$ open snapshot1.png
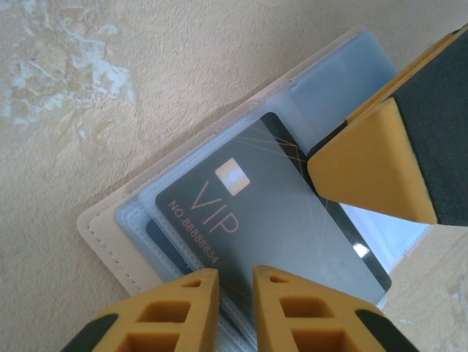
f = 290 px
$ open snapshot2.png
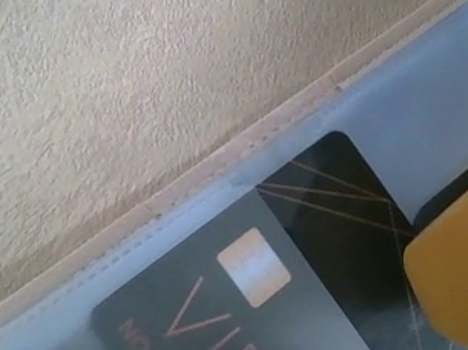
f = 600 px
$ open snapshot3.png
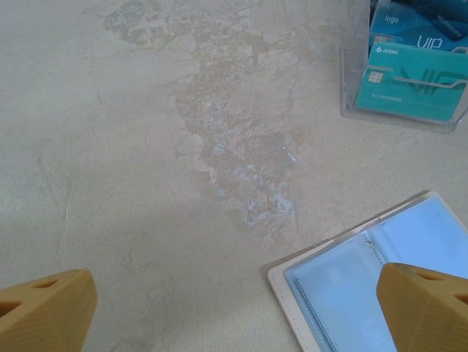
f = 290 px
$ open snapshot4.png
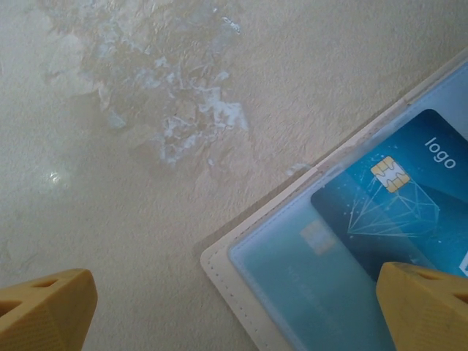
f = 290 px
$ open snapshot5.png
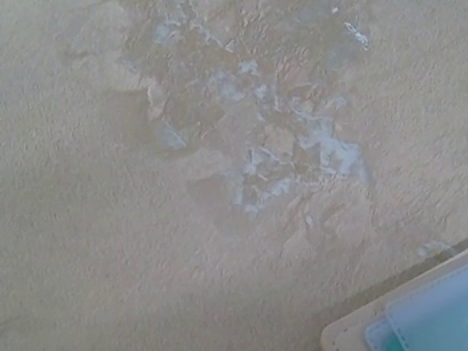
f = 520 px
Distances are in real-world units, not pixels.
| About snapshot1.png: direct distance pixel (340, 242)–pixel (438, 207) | 4.4 centimeters |
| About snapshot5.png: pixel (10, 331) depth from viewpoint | 15.0 centimeters |
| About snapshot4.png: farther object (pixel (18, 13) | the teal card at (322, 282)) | Pixel (18, 13) |
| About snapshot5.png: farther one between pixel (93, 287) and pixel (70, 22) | Pixel (70, 22) |
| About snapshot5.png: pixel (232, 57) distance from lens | 17.7 centimeters |
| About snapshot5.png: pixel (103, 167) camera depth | 16.6 centimeters |
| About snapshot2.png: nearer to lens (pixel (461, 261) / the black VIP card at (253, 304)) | Pixel (461, 261) |
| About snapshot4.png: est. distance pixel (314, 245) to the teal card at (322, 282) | 1.3 centimeters |
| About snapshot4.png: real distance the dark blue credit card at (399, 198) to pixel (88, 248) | 12.8 centimeters |
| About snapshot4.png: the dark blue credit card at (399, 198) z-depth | 10.1 centimeters |
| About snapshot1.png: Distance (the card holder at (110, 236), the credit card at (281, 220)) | 6.1 centimeters |
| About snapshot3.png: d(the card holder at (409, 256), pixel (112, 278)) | 21.6 centimeters |
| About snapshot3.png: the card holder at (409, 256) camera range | 21.0 centimeters |
